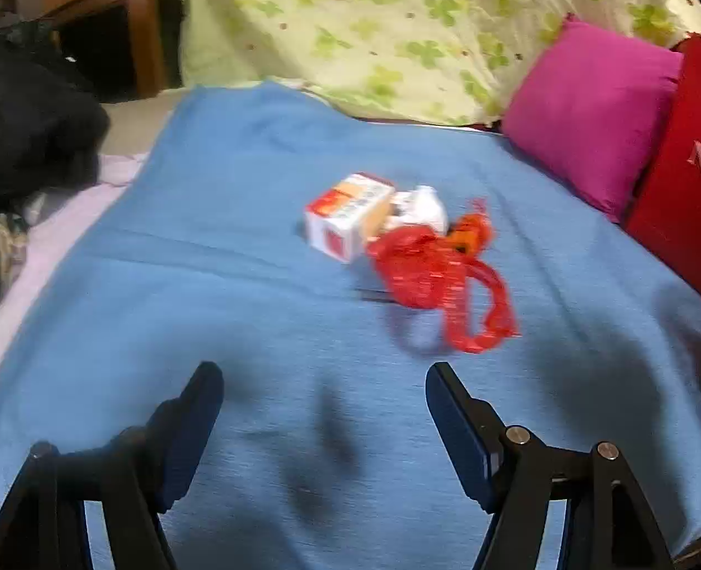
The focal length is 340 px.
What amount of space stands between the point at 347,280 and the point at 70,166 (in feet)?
1.651

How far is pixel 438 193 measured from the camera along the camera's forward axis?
402 millimetres

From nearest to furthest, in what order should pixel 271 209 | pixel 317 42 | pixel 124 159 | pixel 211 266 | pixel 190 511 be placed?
pixel 190 511 → pixel 211 266 → pixel 271 209 → pixel 124 159 → pixel 317 42

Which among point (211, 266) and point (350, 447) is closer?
point (350, 447)

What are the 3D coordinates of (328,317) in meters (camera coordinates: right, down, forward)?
(-0.016, 0.025, 0.258)

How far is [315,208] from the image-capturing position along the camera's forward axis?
296mm

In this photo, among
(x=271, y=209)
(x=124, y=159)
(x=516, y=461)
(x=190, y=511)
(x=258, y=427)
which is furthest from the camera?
(x=124, y=159)

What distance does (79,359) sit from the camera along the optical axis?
0.203m

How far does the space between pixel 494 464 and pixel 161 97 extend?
862 mm

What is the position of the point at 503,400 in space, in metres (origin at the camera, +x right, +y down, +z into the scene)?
(0.105, 0.077, 0.205)

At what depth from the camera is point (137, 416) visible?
18.1cm

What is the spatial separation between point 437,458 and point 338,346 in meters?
0.103

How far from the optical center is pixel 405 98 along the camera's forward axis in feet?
2.358

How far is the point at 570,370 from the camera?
0.218 meters

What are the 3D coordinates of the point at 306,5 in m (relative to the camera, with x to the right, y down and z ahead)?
(-0.097, -0.724, 0.656)

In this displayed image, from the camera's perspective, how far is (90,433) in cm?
16.4

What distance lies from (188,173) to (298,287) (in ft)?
0.963

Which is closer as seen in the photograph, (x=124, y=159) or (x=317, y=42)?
(x=124, y=159)

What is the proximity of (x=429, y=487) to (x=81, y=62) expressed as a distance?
1.145m

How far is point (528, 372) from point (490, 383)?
35 mm

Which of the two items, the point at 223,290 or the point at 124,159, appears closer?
the point at 223,290

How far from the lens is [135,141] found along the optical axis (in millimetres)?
505

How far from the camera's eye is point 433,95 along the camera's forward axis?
2.388 ft
